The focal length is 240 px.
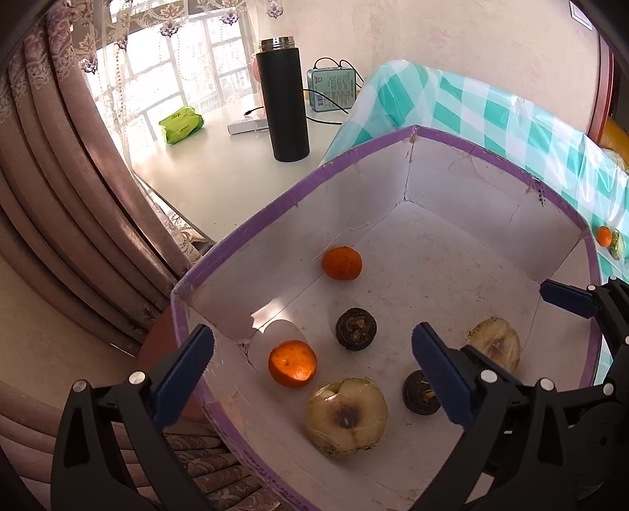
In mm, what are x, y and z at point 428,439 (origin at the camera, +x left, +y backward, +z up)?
(-100, -149, -157)

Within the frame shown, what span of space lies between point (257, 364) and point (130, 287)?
51.1 cm

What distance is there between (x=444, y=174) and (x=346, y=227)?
14.5 cm

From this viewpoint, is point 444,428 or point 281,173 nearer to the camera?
point 444,428

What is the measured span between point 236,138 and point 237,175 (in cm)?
19.1

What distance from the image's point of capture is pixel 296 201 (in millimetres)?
187

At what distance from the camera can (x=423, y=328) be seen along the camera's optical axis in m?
0.097

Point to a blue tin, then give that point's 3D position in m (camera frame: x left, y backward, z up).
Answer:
(332, 89), at (-0.050, -0.524, 0.446)

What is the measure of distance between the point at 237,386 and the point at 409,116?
1.173 ft

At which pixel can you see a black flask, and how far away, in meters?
(283,98), 0.308 meters

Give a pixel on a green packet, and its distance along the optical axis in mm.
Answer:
(182, 125), 557 mm

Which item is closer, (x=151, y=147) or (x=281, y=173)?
(x=281, y=173)

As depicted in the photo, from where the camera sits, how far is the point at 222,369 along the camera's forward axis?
0.463ft

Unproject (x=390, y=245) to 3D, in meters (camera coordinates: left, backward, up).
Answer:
(-0.092, -0.281, 0.016)

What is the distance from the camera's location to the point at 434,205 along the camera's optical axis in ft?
0.969

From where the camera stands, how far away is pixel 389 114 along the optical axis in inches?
10.19

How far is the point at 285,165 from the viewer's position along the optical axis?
389 millimetres

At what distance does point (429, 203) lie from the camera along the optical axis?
299mm

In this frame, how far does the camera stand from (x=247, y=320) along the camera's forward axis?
21.3cm

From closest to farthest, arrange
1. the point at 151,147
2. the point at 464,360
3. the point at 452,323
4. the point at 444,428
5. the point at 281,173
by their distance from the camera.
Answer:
the point at 464,360 < the point at 444,428 < the point at 452,323 < the point at 281,173 < the point at 151,147

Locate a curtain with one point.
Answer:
[59,177]
